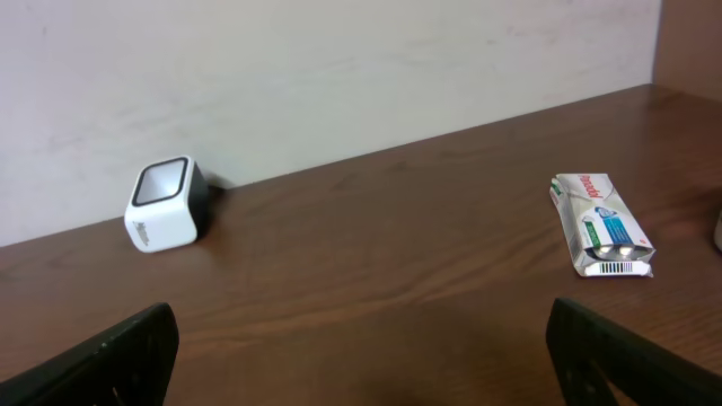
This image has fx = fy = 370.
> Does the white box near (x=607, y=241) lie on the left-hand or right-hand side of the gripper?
Right
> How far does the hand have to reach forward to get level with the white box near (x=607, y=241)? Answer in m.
0.172 m
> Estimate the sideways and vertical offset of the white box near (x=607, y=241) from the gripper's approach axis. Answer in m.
Right: 0.192 m / down: 0.073 m
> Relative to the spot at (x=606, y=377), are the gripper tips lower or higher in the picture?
Higher
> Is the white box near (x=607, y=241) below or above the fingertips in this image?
Above
